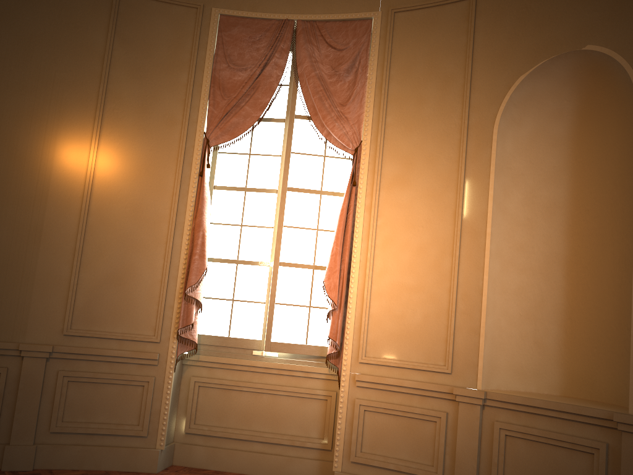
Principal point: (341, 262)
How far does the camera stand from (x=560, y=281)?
384 centimetres

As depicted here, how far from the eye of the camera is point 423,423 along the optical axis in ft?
12.5

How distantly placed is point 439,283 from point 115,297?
2.47 meters

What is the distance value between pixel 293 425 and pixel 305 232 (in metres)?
1.55

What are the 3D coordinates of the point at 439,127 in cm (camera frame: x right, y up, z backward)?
(73, 101, -409)

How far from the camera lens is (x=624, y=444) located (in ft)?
9.74

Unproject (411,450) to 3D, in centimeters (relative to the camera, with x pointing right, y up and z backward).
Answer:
(49, -131, -383)

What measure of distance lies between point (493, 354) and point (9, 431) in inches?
137

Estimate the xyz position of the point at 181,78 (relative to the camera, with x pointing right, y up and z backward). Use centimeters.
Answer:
(-132, 152, -451)

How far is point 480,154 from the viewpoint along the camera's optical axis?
12.8ft

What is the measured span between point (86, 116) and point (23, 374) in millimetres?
2002

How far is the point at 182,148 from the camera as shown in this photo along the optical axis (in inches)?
174

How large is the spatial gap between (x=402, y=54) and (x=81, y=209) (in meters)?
2.77

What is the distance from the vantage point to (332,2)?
14.9ft

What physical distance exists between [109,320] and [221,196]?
134cm

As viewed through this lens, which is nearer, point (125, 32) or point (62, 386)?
point (62, 386)

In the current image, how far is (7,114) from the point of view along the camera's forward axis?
4070 mm

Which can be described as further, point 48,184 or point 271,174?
point 271,174

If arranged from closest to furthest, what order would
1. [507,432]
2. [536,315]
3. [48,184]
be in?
1. [507,432]
2. [536,315]
3. [48,184]

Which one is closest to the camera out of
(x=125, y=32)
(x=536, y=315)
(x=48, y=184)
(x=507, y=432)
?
(x=507, y=432)

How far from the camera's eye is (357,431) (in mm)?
3986

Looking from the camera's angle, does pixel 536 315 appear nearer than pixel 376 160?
Yes

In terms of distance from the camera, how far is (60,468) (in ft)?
13.1
